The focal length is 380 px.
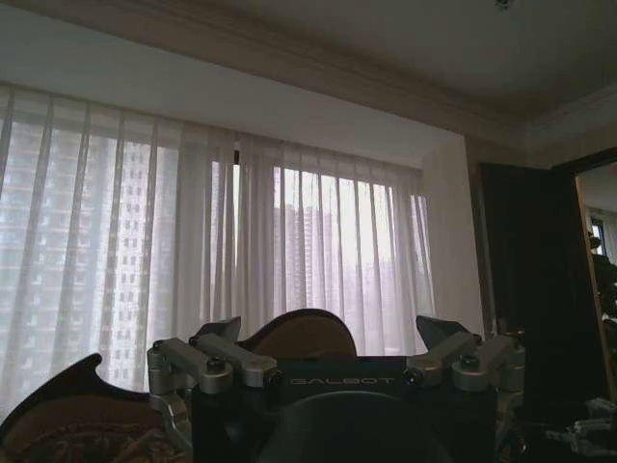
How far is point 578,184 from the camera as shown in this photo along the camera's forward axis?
266.0 centimetres

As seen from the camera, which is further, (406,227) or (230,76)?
(406,227)

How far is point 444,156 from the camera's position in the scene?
2690 millimetres

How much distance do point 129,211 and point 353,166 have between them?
1770 mm

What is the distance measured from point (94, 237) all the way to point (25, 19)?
1.105m

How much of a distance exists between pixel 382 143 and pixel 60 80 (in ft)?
6.425

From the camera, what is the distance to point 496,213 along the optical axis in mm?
2379

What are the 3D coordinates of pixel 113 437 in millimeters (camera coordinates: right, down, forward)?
(-722, 744, 1382)

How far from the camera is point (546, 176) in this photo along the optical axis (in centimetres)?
256.8

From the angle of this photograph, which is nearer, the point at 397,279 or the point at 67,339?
the point at 67,339

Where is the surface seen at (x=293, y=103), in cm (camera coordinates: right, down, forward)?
(-9.4, -74.8, 216.2)

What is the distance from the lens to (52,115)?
2183 millimetres

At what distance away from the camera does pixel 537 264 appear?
94.88 inches

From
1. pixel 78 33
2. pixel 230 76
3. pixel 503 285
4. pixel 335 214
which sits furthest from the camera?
pixel 335 214

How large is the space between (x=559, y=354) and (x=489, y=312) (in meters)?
0.526

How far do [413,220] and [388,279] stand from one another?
0.633 metres

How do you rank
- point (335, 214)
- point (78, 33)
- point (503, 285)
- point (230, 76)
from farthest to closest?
point (335, 214) → point (503, 285) → point (230, 76) → point (78, 33)

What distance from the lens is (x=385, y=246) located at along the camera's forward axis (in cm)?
320.4

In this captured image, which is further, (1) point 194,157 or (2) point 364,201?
(2) point 364,201

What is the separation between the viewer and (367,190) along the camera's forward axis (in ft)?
10.590

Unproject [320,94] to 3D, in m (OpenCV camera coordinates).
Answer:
(0.057, -0.762, 2.053)

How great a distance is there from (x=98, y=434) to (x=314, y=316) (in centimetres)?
111.8

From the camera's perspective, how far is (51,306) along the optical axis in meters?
2.020
